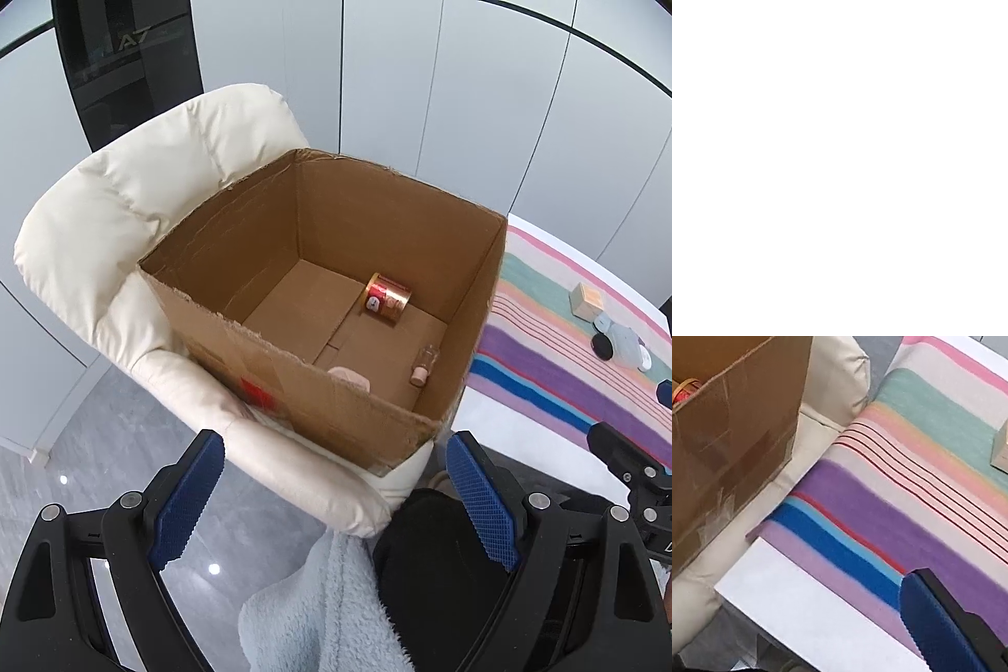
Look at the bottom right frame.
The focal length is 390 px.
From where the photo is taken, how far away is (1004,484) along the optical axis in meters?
0.45

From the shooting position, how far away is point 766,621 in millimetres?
328

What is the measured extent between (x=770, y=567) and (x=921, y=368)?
1.132 ft

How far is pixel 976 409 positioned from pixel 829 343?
0.22 meters

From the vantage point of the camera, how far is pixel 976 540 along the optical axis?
1.334 ft

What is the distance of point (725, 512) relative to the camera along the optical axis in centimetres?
37.0

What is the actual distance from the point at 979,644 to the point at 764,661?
740mm

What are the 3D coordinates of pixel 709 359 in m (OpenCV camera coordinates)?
(-0.146, -0.166, 0.404)

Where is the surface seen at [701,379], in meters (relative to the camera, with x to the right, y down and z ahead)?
(-0.168, -0.155, 0.441)

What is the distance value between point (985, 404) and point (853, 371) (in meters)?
0.20

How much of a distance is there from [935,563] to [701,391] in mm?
281

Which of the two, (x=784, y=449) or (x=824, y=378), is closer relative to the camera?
(x=784, y=449)

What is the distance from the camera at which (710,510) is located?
1.093 feet

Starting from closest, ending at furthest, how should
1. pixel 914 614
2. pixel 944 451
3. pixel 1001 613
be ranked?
1. pixel 914 614
2. pixel 1001 613
3. pixel 944 451

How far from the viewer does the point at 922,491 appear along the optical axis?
422 millimetres

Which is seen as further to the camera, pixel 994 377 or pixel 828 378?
pixel 994 377

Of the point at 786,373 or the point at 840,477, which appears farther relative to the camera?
the point at 840,477

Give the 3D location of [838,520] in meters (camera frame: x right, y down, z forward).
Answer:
(-0.002, 0.017, 0.385)

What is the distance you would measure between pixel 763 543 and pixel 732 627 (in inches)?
18.75

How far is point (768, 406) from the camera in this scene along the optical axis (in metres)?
0.31

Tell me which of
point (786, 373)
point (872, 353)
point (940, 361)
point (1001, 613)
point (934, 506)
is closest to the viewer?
point (786, 373)

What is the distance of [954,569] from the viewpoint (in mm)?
386

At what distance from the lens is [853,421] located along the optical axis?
17.69 inches
